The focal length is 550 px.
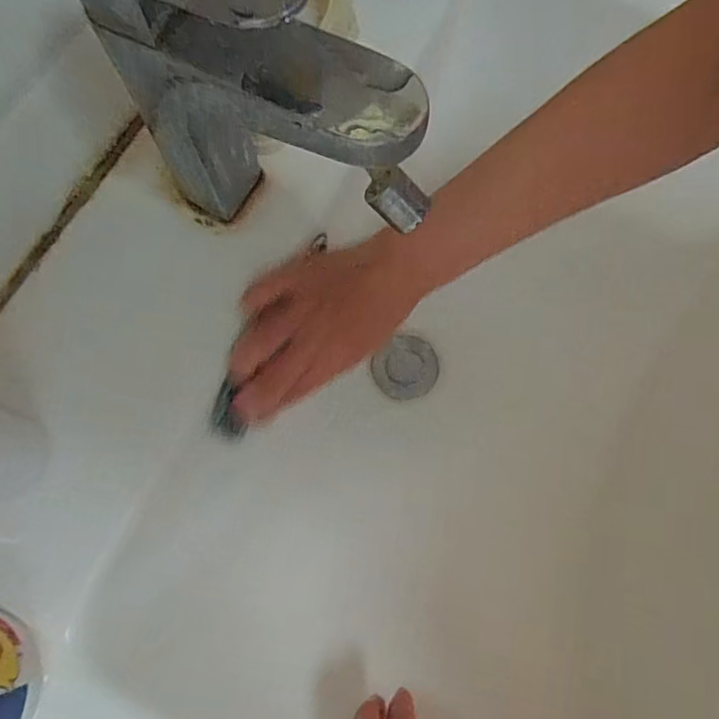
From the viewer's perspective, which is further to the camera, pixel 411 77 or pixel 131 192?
pixel 131 192

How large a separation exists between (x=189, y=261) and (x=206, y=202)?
1.95 inches

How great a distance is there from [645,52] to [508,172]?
0.09 meters

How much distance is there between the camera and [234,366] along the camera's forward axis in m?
0.31

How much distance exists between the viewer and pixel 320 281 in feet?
1.05

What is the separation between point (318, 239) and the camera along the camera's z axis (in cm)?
37.3

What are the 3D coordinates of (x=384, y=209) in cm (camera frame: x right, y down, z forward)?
(1.2, -7.3, 26.9)

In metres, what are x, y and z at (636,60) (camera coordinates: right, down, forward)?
(0.143, -0.155, 0.286)

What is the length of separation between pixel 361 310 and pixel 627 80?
0.617ft

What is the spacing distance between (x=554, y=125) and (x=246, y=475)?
1.043 feet

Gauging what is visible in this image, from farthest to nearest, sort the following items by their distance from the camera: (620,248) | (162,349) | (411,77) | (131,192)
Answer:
1. (620,248)
2. (162,349)
3. (131,192)
4. (411,77)

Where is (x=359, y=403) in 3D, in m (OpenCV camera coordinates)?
(0.000, 0.039, 0.488)

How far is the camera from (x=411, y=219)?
272 mm

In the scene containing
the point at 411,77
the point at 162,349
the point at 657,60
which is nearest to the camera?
the point at 411,77

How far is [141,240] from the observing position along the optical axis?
0.36 meters

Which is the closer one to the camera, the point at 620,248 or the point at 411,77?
the point at 411,77

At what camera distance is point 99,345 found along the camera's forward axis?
370mm

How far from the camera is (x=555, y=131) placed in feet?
1.01

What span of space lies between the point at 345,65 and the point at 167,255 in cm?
20.1

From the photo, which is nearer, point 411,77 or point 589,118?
point 411,77

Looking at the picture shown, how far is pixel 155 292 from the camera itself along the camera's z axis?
0.38m

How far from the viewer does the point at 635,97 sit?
295 millimetres

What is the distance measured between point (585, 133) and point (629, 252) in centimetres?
21.6
